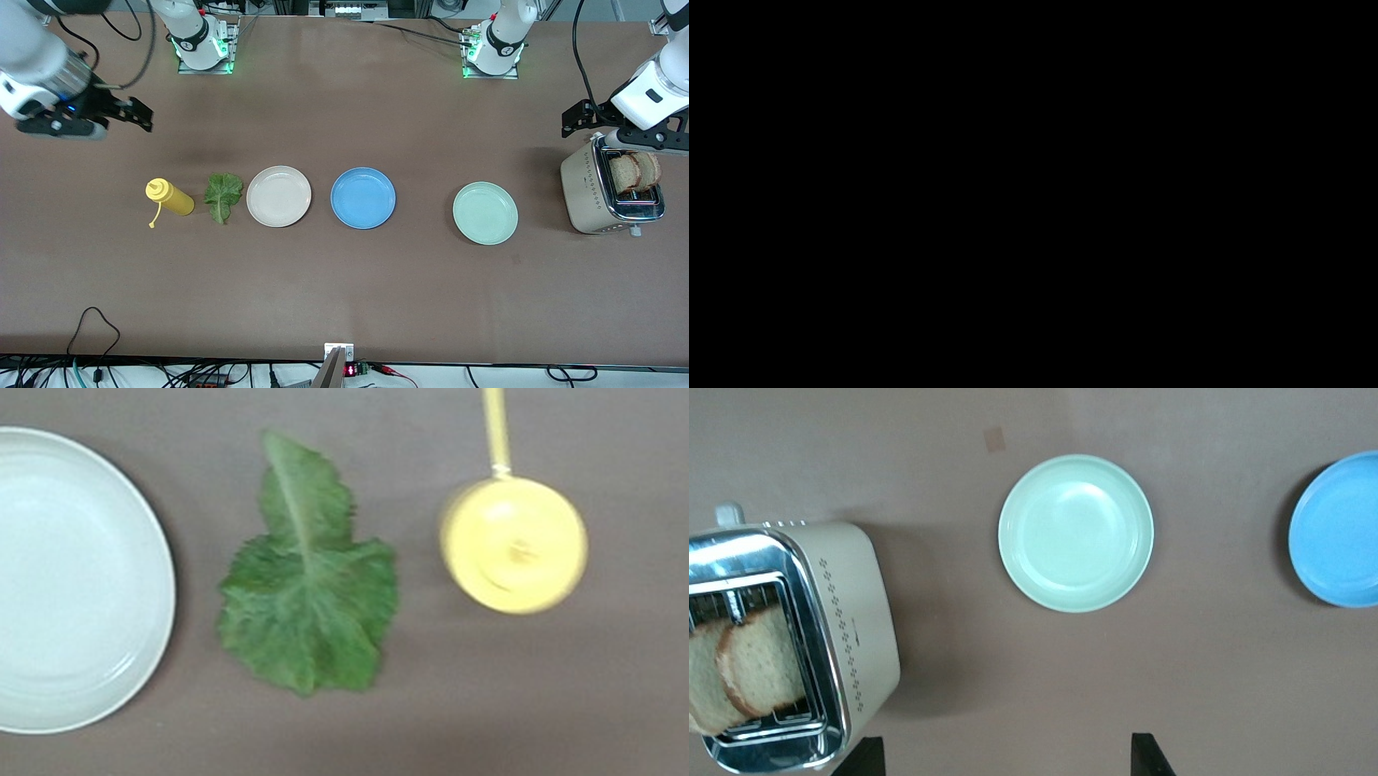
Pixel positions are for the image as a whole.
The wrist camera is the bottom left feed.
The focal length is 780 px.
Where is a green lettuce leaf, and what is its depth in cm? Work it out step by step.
Location: (306, 573)
Endpoints: (283, 686), (342, 481)
Span in the image = √((342 - 283)² + (686 - 481)²) = 213 px
True span ≈ 14.3 cm
Depth = focal length × true span / span in the image = 780 × 14.3 / 213 = 52.4 cm
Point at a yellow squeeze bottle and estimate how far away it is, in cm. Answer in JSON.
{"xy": [515, 541], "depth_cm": 37.2}
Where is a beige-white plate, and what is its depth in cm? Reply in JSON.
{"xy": [19, 578], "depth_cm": 51.3}
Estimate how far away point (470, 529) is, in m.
0.397
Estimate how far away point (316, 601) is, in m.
0.507
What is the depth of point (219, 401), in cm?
50.0
